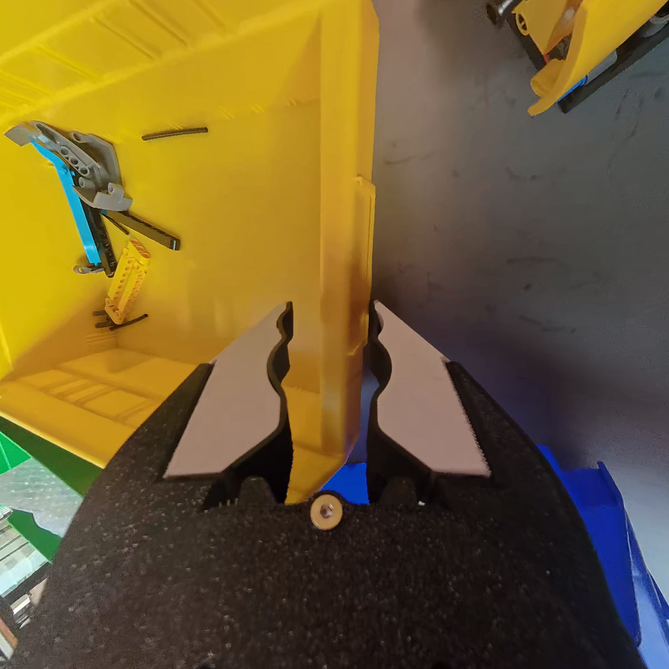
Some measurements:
From the camera, how far is the yellow holed beam seen at (128,282)? No need to be exact. Answer: 0.25m.
From the camera, how far is point (374,522)? No need to be exact. Answer: 0.05m.
From the camera, how far is the black axle seen at (175,133)? No need to be exact. Answer: 0.19m.
From the camera, how far is the yellow bin seen at (344,145)? No need to be exact. Answer: 0.11m.
From the camera, how far is point (143,544)? No need to be exact. Answer: 0.05m.
From the camera, how far is point (42,365)? No need to be exact. Answer: 0.25m.
